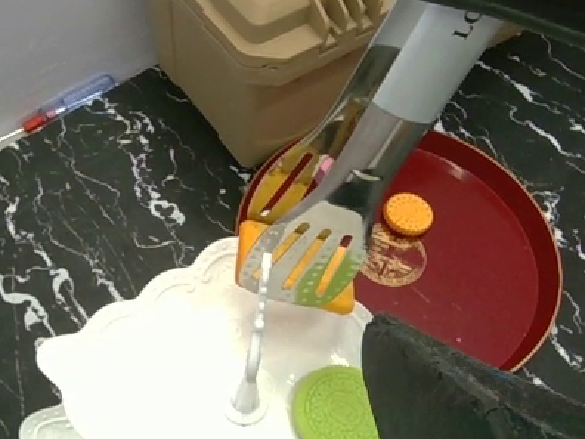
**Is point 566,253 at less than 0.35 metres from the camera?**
no

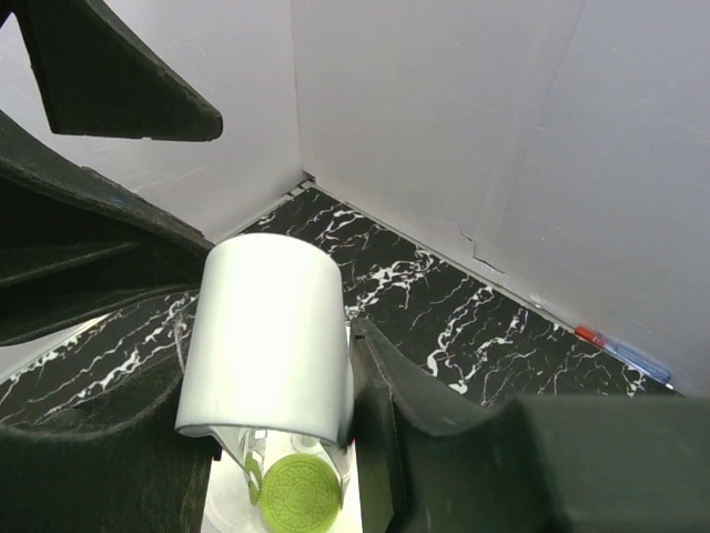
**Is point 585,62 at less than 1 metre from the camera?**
yes

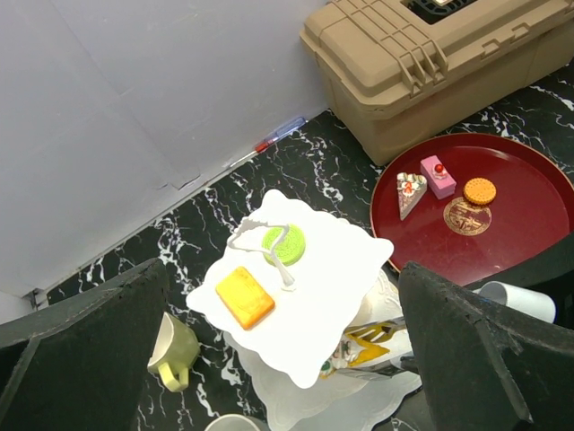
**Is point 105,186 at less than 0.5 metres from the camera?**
no

